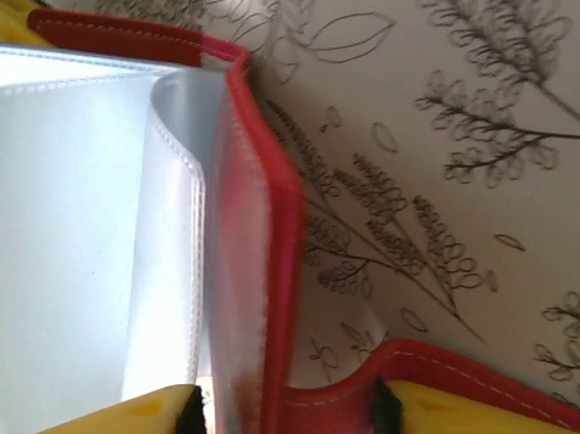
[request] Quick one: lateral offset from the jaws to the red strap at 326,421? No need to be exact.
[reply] Right 8 mm
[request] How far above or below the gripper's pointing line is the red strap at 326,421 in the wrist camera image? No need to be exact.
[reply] Down 5 mm
